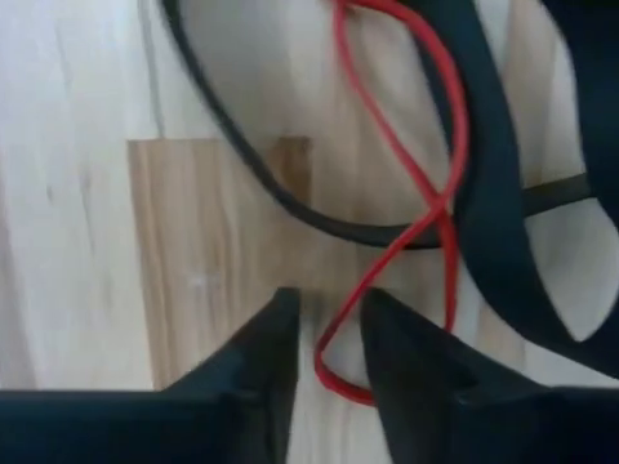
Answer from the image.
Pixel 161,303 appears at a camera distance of 0.103m.
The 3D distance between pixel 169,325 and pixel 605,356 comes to 0.096m.
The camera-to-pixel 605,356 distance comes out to 0.083m.
